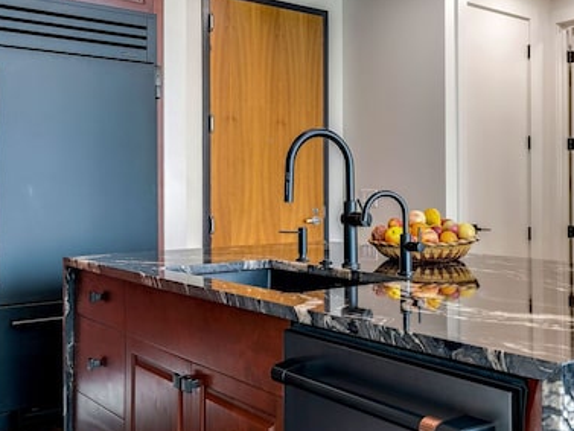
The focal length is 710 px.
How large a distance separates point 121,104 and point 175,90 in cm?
37

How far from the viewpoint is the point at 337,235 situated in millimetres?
5100

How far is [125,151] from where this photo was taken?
3723mm

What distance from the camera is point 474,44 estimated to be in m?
4.39

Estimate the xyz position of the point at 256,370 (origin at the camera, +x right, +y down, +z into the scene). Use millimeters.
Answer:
(-63, 331, 1551)

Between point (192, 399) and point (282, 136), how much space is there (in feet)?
10.3

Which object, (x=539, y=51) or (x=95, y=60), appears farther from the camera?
(x=539, y=51)

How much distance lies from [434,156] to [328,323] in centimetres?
322

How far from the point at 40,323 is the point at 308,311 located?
251 cm

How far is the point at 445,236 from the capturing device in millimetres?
2133

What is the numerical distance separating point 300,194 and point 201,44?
120 cm

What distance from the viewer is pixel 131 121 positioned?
374cm

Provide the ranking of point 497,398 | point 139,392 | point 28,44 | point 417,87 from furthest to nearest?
point 417,87 > point 28,44 > point 139,392 > point 497,398

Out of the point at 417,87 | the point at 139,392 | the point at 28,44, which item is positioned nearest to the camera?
the point at 139,392

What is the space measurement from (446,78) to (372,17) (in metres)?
0.80

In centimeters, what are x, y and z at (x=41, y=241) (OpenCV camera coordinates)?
(-115, 12, 348)

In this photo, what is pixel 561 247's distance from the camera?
16.0 ft

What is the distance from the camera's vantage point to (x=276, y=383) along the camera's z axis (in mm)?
1484

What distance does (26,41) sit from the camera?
3.43 meters

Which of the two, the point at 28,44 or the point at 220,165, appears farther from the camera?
the point at 220,165

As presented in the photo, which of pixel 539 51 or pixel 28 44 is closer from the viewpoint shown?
pixel 28 44

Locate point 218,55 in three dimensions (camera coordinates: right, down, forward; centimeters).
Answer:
(-43, -100, 447)

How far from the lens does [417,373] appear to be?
3.55 feet
